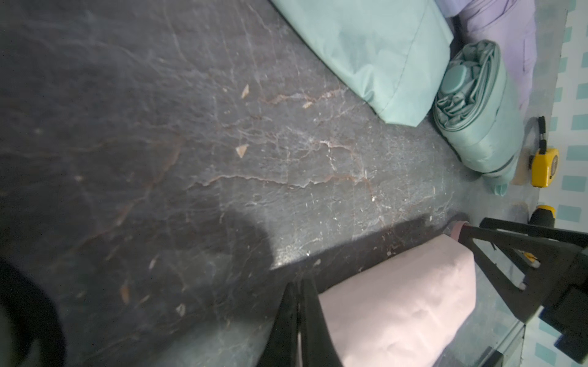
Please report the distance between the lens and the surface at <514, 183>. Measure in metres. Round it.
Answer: 0.33 m
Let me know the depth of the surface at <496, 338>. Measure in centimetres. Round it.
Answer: 36 cm
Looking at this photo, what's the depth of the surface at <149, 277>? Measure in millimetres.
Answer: 79 mm
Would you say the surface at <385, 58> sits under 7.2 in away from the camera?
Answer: Yep
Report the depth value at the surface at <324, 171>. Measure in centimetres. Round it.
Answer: 12 cm
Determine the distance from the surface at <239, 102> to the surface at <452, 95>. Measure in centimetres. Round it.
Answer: 16 cm
